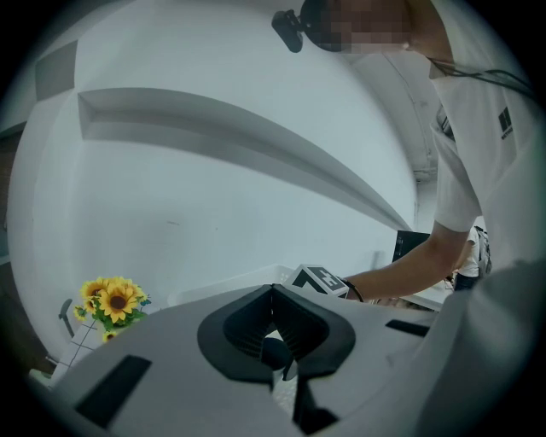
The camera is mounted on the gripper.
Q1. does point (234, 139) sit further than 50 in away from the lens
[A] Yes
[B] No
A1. [B] No

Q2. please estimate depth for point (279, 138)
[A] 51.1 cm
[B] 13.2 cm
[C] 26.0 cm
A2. [A] 51.1 cm

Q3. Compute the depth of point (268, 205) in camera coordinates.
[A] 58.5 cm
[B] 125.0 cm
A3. [A] 58.5 cm

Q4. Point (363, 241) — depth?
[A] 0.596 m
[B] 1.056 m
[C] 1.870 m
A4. [B] 1.056 m

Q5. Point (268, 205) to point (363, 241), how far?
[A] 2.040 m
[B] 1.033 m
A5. [B] 1.033 m

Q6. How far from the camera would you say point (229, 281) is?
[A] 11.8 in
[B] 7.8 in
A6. [A] 11.8 in

